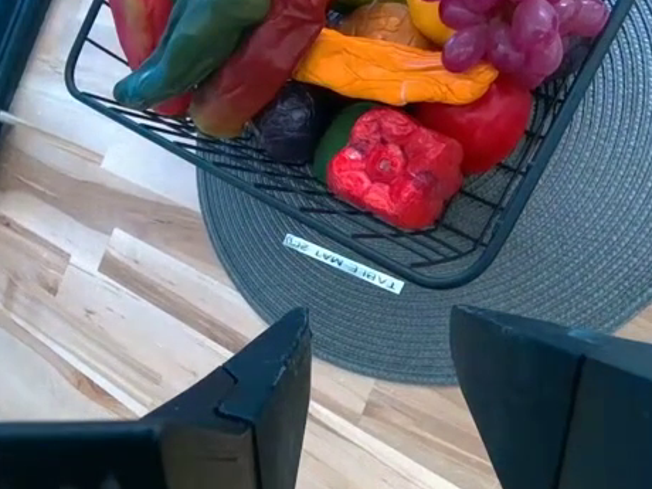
the spot at pixel <389, 172> z-depth = 243 mm
range the spot at pixel <70, 302> to the spot at pixel <617, 135> = 465 mm
the spot at pixel <70, 302> distance from viewpoint = 438 mm
sensor-to-spot at pixel <438, 233> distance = 306 mm
the spot at pixel <539, 454> depth estimate = 66 mm
depth at the spot at pixel <617, 135> = 269 mm
